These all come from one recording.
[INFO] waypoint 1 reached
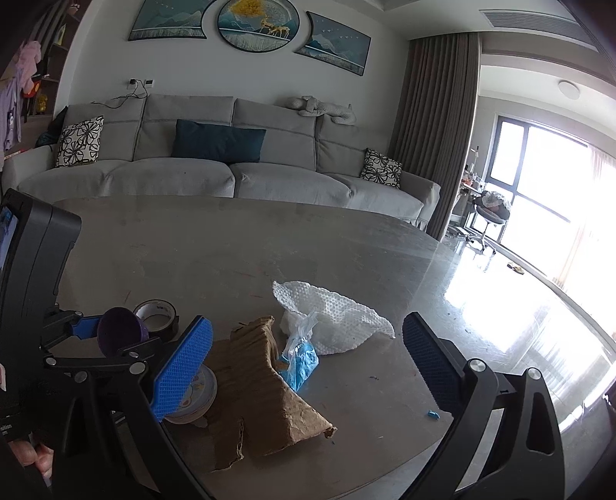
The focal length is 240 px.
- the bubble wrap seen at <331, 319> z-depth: 0.25 m
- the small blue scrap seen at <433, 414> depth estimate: 0.17 m
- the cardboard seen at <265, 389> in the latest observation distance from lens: 0.14 m
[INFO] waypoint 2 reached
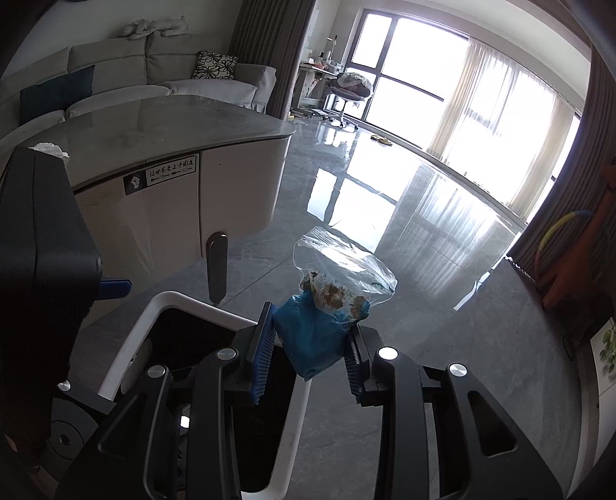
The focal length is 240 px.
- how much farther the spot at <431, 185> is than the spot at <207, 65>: 0.55 m
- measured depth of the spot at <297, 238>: 0.89 m
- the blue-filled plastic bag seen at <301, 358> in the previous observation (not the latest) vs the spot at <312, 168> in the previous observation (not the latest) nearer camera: the blue-filled plastic bag seen at <301, 358> in the previous observation (not the latest)
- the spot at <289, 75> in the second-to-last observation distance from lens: 1.81 m
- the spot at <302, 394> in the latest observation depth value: 0.21 m
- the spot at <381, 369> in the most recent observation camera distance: 0.07 m
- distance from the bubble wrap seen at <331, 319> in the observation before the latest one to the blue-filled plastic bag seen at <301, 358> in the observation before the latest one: 0.07 m
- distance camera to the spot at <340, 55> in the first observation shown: 1.84 m
